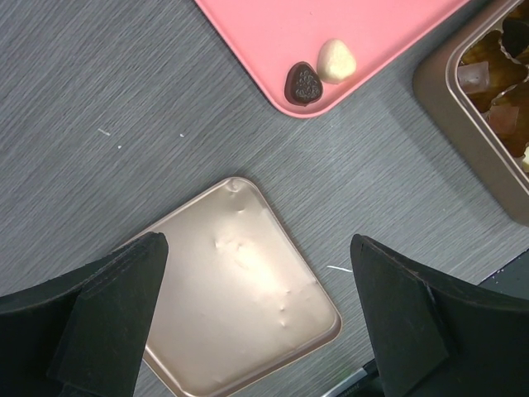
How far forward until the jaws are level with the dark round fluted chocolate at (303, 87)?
Approx. 0.146m.
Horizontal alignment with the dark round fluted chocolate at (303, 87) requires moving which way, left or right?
Right for the dark round fluted chocolate at (303, 87).
